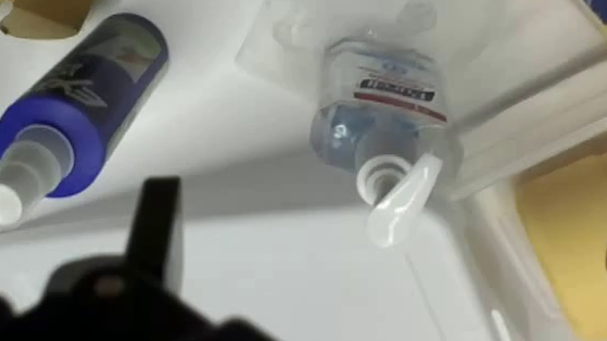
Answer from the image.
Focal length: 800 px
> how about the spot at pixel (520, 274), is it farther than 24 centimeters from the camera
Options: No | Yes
Yes
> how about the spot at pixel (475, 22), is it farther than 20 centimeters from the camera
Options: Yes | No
Yes
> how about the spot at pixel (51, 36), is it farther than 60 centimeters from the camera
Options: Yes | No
No
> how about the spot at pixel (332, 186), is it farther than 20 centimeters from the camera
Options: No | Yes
Yes
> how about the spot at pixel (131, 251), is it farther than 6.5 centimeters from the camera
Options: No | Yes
Yes
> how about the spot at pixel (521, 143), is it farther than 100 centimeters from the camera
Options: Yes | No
No
